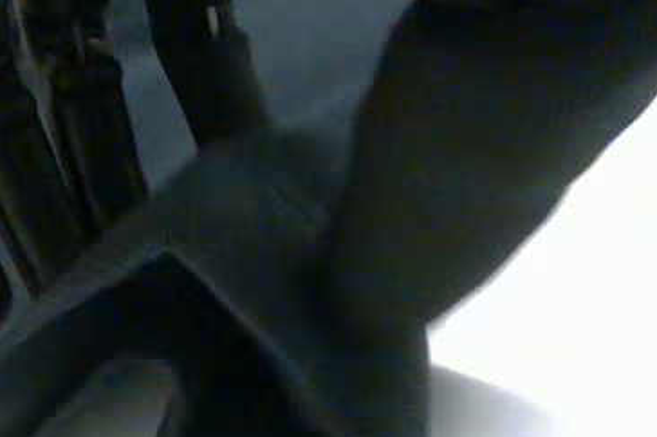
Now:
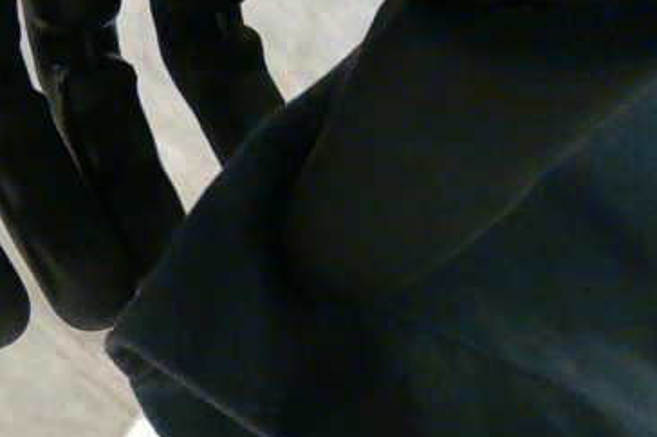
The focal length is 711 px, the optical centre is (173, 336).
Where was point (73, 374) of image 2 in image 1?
out of view
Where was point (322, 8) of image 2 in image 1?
out of view
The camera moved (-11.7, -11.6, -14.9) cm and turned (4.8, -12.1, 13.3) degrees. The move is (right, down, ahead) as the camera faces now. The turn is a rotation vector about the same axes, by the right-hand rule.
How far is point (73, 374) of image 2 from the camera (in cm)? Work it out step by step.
In image 1: out of view, so can't triangulate
Depth by eye ≈ 76.6 cm
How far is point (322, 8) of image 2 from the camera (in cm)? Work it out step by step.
In image 1: out of view, so can't triangulate
Depth by eye ≈ 91.0 cm
